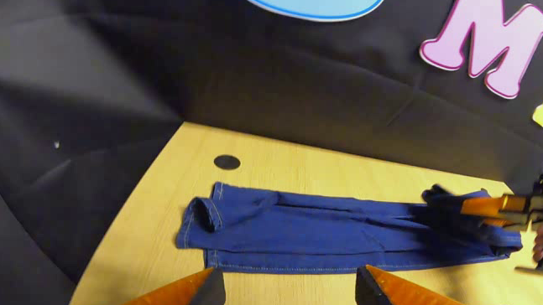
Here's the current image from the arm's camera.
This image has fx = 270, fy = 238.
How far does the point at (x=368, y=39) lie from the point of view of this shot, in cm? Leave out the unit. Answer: 42.4
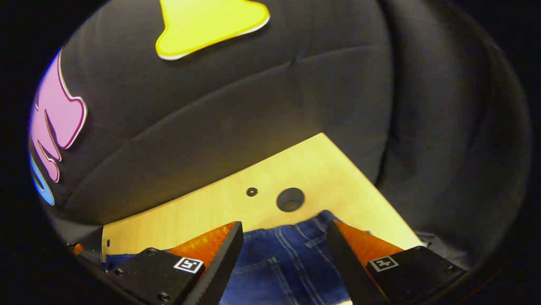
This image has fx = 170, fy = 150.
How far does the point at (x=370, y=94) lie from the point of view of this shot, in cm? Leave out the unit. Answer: 33.0
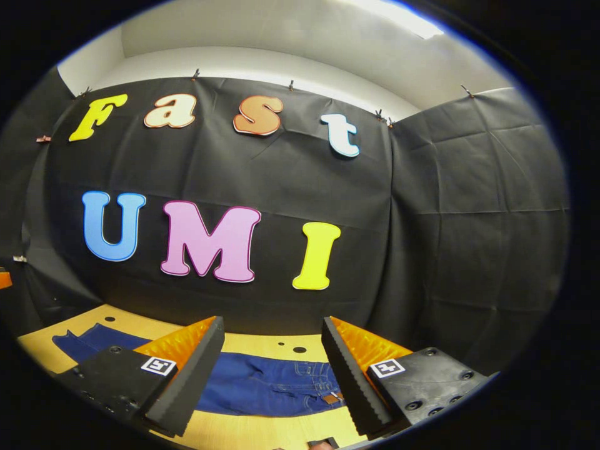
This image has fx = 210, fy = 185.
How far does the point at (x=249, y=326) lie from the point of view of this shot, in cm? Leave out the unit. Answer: 72.7
